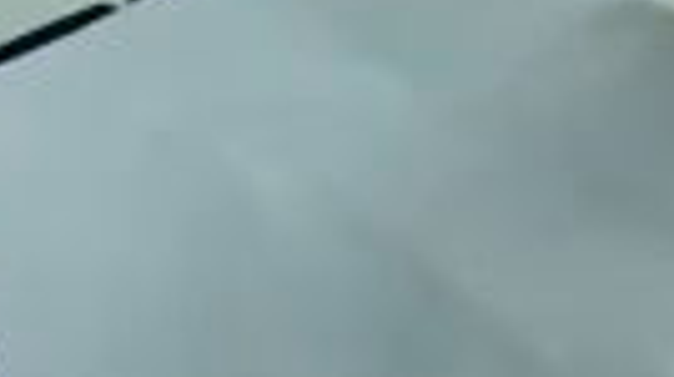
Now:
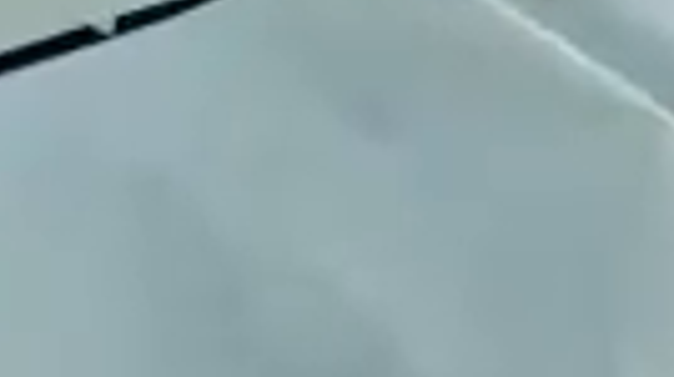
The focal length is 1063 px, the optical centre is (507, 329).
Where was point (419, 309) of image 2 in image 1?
[474, 236]
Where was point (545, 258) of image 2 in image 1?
[606, 172]
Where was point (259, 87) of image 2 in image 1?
[282, 39]
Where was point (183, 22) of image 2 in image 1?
out of view
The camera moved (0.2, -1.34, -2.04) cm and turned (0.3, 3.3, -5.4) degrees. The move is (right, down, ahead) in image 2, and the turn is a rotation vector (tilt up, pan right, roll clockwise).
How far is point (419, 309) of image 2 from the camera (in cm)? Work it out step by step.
Same point in image 1: (474, 236)
Lens distortion: small
With the camera's turn undone = (474, 236) rotated by (-0.3, -3.3, 5.4) degrees = (421, 236)
Shift in y = 236 − 309 = -73 px
Pixels from centre = 236 − 329 = -93 px
Depth = (focal length × move down − pixels from centre × move ahead) ÷ shift = (1063 × (-1.34) − (-93) × (-2.04)) ÷ (-73) = (-1424.42 − 189.72) ÷ (-73) = -1614.14 ÷ (-73) = 22.1 cm
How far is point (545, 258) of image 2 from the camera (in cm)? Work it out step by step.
Same point in image 1: (606, 172)
Lens distortion: small
With the camera's turn undone = (606, 172) rotated by (-0.3, -3.3, 5.4) degrees = (559, 185)
Shift in y = 185 − 258 = -73 px
Pixels from centre = 185 − 329 = -144 px
Depth = (focal length × move down − pixels from centre × move ahead) ÷ shift = (1063 × (-1.34) − (-144) × (-2.04)) ÷ (-73) = (-1424.42 − 293.76) ÷ (-73) = -1718.18 ÷ (-73) = 23.5 cm
